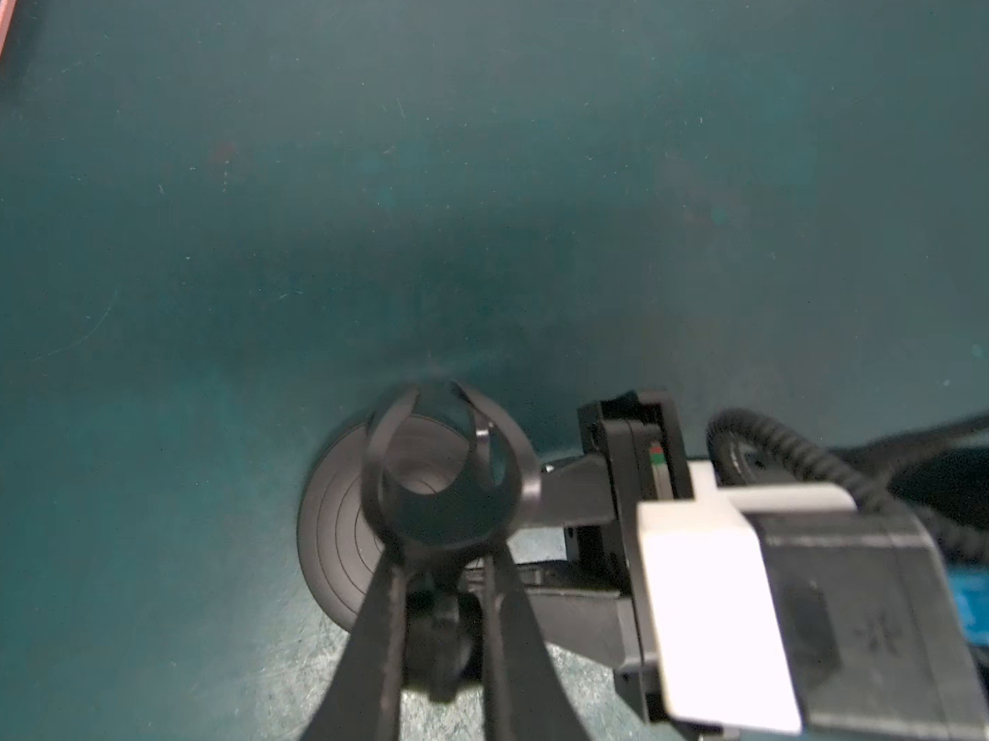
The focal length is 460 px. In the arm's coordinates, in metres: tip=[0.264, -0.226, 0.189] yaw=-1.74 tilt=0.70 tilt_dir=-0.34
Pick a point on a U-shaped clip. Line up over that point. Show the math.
U-shaped clip: pixel (377, 471)
Going straight down, the gripper lands at: (438, 585)
Error right in the picture ~ -0.013 m
Error up in the picture ~ 0.022 m
Picture right, in the arm's axes = (cos(yaw), sin(yaw)) = (cos(-1.74), sin(-1.74)) = (-0.168, -0.986)
Picture up, in the arm's axes = (-sin(yaw), cos(yaw)) = (0.986, -0.168)
Move = error right * picture right + error up * picture up = -0.013 * (-0.168, -0.986) + 0.022 * (0.986, -0.168) = (0.024, 0.009) m
New position = tip + move = (0.264, -0.226) + (0.024, 0.009) = (0.288, -0.217) m
Length of the move = sqrt(0.024**2 + 0.009**2) = 0.026 m
Lined up before moving (within 0.02 m)? 0.026 >= 0.02, so no
